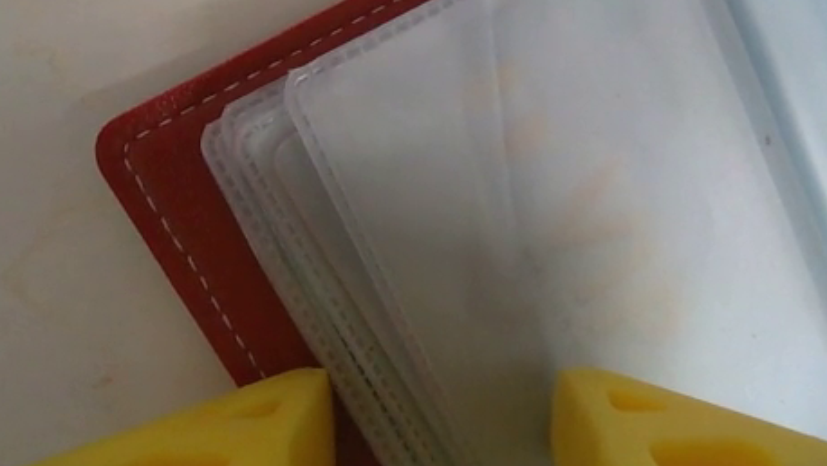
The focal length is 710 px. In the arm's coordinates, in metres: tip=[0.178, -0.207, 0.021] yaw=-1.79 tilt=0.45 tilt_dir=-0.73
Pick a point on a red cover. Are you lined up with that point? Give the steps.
Red cover: pixel (152, 165)
Going straight down, the gripper lands at: (442, 399)
Error right in the picture ≈ -0.037 m
Error up in the picture ≈ 0.032 m
Picture right, in the arm's axes = (cos(yaw), sin(yaw)) = (cos(-1.79), sin(-1.79)) = (-0.217, -0.976)
Picture up, in the arm's axes = (-sin(yaw), cos(yaw)) = (0.976, -0.217)
Move = error right × picture right + error up × picture up = -0.037 × (-0.217, -0.976) + 0.032 × (0.976, -0.217) = (0.039, 0.029) m
Target = tip + move = (0.178, -0.207) + (0.039, 0.029) = (0.217, -0.178) m
Distance to move = √(0.039² + 0.029²) = 0.049 m
Lined up (within 0.02 m)? 0.049 ≥ 0.02, so no
